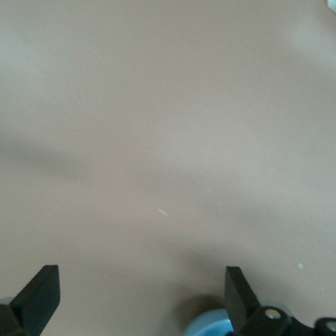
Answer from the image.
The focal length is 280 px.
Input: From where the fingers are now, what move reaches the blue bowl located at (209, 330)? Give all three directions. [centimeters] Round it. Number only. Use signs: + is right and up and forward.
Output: (8, -16, 20)
